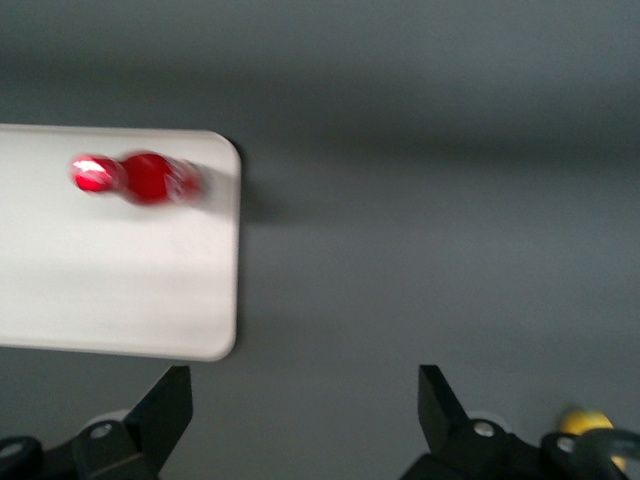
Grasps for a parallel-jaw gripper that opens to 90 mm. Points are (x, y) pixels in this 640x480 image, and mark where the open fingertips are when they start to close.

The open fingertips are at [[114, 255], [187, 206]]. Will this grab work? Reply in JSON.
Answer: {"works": false, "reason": "misses"}

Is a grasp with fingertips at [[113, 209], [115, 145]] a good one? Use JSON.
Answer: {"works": true}

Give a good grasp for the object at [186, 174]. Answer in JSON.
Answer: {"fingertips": [[121, 210], [130, 148]]}

